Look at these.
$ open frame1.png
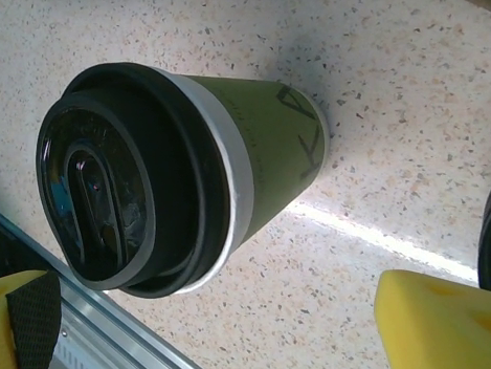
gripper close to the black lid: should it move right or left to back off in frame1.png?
right
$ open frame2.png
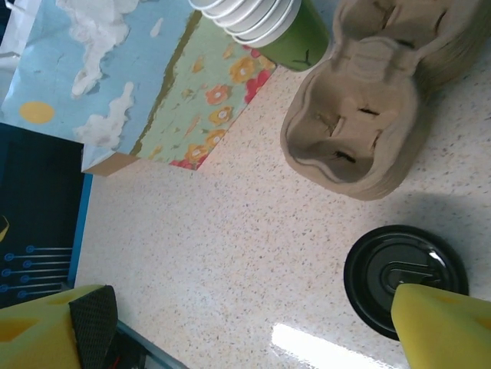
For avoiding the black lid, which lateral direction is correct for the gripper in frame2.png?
left
